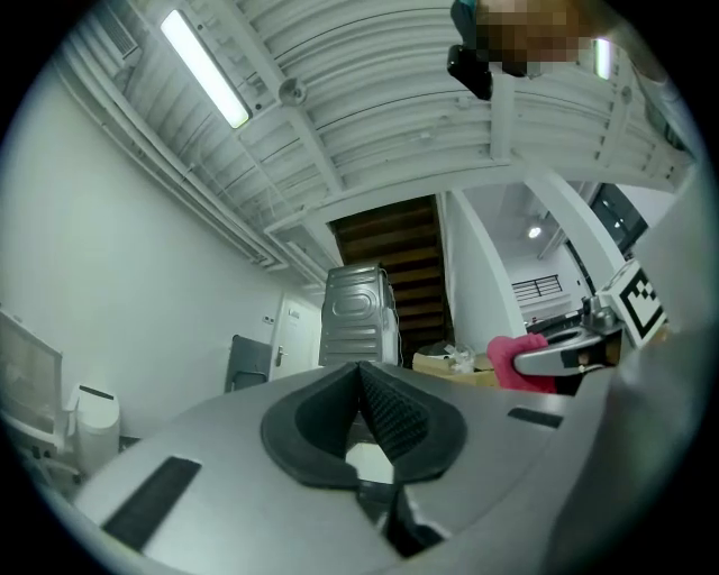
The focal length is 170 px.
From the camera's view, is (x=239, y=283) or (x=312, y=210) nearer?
(x=312, y=210)

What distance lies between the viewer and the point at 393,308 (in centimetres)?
160.1

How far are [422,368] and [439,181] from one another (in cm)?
163.5

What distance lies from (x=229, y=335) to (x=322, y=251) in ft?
5.60

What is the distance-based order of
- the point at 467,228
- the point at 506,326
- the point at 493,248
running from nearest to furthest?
the point at 506,326 < the point at 493,248 < the point at 467,228

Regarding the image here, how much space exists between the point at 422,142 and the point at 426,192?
50.3 cm

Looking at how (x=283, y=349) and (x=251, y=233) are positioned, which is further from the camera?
(x=283, y=349)

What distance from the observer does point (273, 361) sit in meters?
2.39

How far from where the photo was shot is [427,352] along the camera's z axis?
1.56 m

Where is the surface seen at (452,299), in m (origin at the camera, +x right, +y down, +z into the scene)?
(1.398, 0.254, 2.278)

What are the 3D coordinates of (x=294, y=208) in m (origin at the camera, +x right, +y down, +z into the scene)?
(-0.714, -0.856, 1.810)

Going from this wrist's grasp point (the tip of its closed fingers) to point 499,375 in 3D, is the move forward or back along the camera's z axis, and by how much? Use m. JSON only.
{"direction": "forward", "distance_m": 0.043}

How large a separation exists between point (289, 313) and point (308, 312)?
0.60 metres

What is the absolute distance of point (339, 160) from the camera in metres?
1.49

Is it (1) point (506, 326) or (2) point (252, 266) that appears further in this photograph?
(2) point (252, 266)

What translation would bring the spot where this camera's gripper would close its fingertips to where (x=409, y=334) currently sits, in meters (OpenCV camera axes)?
(0.894, 0.839, 2.639)

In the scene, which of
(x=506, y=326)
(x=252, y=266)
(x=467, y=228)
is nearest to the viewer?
(x=506, y=326)

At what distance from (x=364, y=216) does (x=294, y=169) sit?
96.6cm

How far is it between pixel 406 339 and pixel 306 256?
2111 millimetres

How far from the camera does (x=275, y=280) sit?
9.255 ft

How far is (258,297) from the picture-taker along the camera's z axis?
241.9 cm

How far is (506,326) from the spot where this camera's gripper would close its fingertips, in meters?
1.20

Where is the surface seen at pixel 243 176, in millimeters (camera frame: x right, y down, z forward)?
(-1285, -1196, 1524)

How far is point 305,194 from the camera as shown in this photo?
1819mm

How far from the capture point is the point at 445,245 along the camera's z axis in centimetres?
190.9

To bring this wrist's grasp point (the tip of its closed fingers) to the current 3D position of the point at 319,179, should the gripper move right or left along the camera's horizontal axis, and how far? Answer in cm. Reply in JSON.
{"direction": "left", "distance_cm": 40.9}

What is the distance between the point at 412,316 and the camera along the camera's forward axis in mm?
2585
